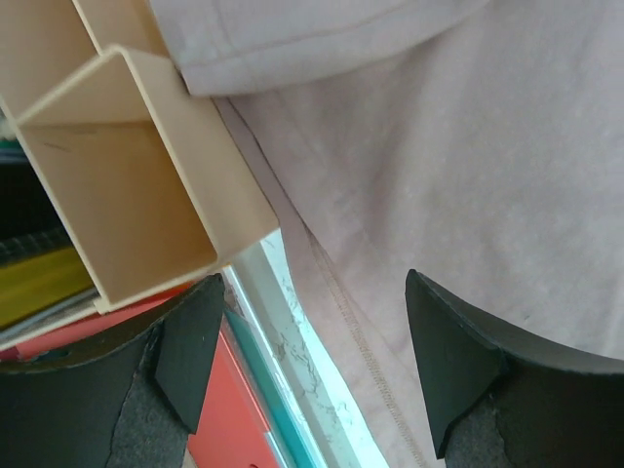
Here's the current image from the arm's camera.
### For the log: distance between the spot at pixel (134, 327) and the spot at pixel (204, 331)? Measure in mm.
That's roughly 33 mm.

### Depth of the spot at pixel (204, 331) from the viewer? Measure in mm.
That's 123 mm.

### How far is the spot at pixel (506, 93) from where the picture was taken? Measure in mm.
I'd estimate 174 mm.

### Who's closer to the camera, the spot at pixel (545, 22) or the spot at pixel (164, 370)?
The spot at pixel (164, 370) is closest.

### How far away from the viewer does the spot at pixel (134, 327) sit? Measure in mm.
It's roughly 92 mm from the lens.

